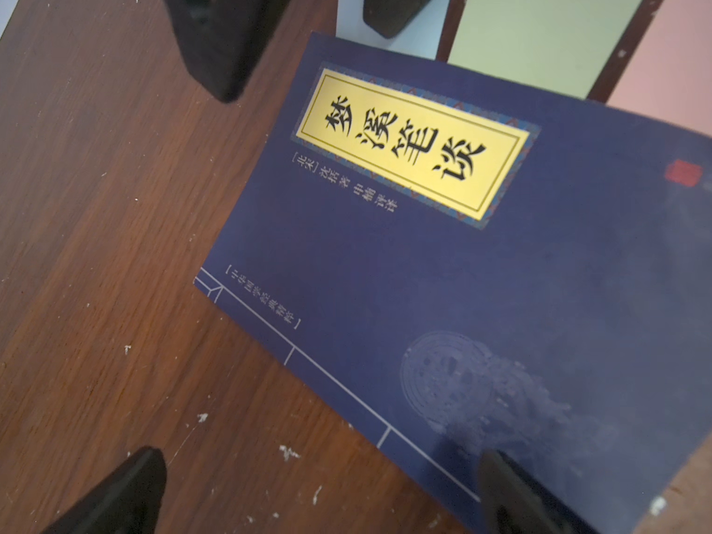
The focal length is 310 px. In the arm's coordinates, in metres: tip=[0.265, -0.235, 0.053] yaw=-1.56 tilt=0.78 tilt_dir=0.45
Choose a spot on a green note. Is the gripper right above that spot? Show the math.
Green note: at (543, 24)
Where the gripper would land: (352, 421)
Gap right in the image ≈ 0.083 m
Gap up in the image ≈ 0.142 m
Image right, in the arm's axes = (cos(yaw), sin(yaw)) = (cos(-1.56), sin(-1.56)) = (0.011, -1.000)
Image up, in the arm's axes = (-sin(yaw), cos(yaw)) = (1.000, 0.011)
Move = gap right × image right + gap up × image up = 0.083 × (0.011, -1.000) + 0.142 × (1.000, 0.011) = (0.143, -0.081) m
Target = tip + move = (0.265, -0.235) + (0.143, -0.081) = (0.408, -0.316) m
Length of the move = √(0.143² + (-0.081)²) = 0.164 m
Lined up (within 0.02 m)? 0.164 ≥ 0.02, so no
